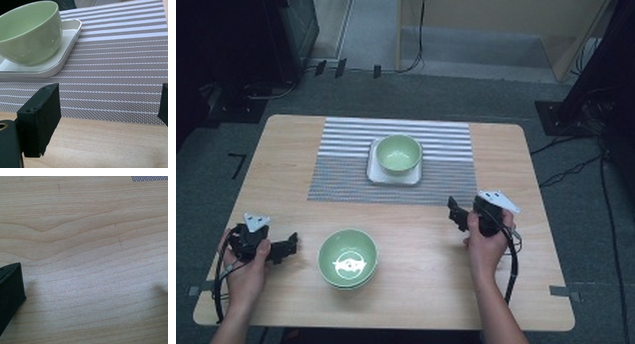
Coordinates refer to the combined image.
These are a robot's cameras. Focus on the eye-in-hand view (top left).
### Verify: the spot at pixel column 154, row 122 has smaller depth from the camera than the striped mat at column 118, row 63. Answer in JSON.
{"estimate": true}

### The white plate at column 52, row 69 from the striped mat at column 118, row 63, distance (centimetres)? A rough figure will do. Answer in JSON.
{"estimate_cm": 9}

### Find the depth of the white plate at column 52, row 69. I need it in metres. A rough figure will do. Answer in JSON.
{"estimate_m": 0.22}

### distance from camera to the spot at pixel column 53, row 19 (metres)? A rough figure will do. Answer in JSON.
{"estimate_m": 0.21}

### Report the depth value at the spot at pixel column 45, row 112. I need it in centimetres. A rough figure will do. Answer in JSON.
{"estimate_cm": 8}

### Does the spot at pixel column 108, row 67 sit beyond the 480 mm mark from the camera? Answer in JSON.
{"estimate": false}

